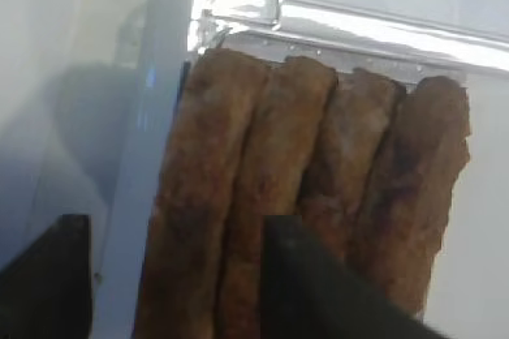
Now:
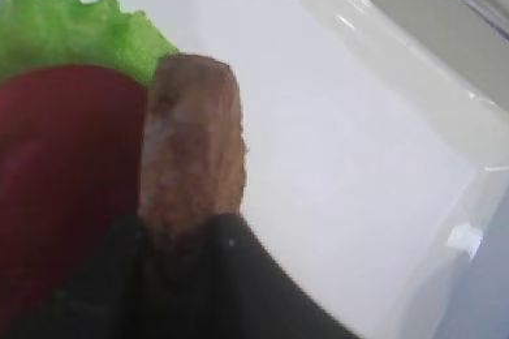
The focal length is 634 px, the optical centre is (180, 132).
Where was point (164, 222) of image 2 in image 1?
moved
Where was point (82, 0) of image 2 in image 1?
out of view
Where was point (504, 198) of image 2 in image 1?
[144, 11]
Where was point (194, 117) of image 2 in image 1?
out of view
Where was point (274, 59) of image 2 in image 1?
out of view
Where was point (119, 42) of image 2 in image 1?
out of view
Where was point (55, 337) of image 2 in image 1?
on the gripper
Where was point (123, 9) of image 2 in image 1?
out of view
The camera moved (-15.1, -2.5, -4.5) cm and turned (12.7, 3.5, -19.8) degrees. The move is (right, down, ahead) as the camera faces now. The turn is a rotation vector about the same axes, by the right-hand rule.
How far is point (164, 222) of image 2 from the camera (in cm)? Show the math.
Match in image 1: it moved, so can't triangulate
Depth by eye ~ 10.8 cm
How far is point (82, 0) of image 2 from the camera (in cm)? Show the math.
Match in image 1: out of view, so can't triangulate
Depth by eye ~ 20.4 cm
